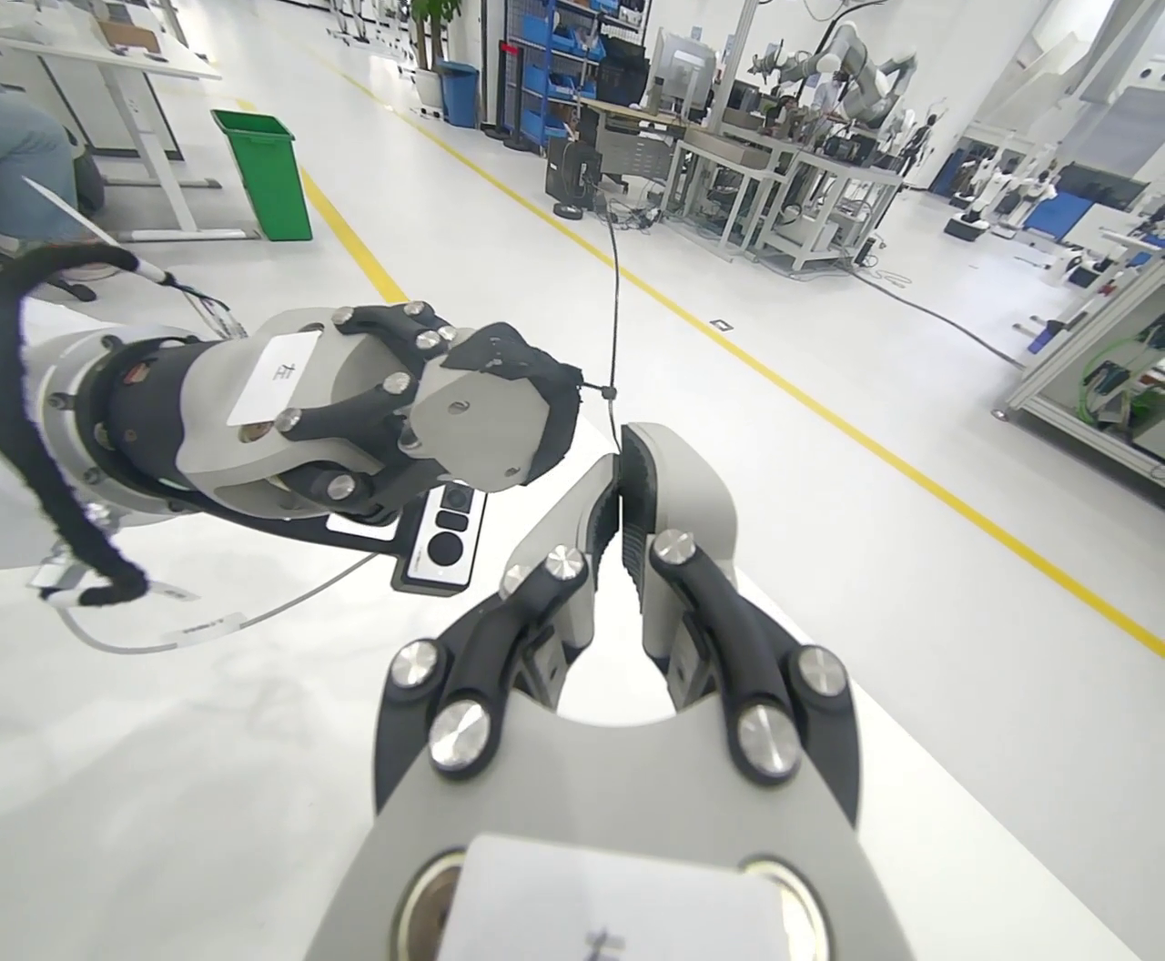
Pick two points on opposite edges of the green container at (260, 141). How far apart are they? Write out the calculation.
Real span ≈ 24.5 cm
Opposite edges: (243, 182), (295, 160)
Apparent span = √((295 − 243)² + (182 − 160)²) = 56 px
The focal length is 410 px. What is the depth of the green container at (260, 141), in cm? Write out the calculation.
Depth = focal length × real span ÷ apparent span = 410 × 24.5 ÷ 56 = 179.4 cm
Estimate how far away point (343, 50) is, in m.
4.841
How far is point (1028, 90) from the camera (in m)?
4.307
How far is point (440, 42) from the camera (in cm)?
424.7
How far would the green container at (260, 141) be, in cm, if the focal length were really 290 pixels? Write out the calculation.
Depth = focal length × real span ÷ apparent span = 290 × 24.5 ÷ 56 = 126.9 cm
